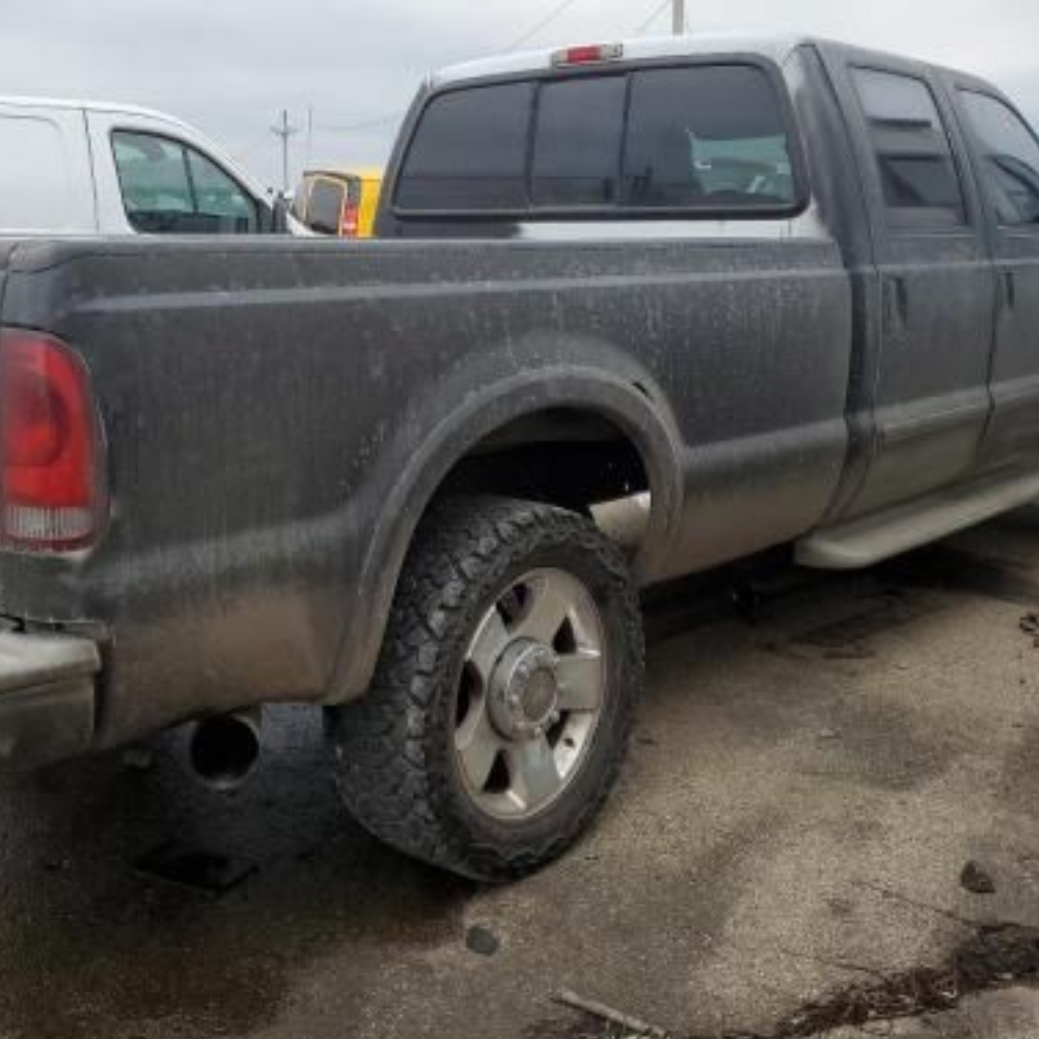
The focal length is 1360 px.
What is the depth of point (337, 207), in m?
5.680
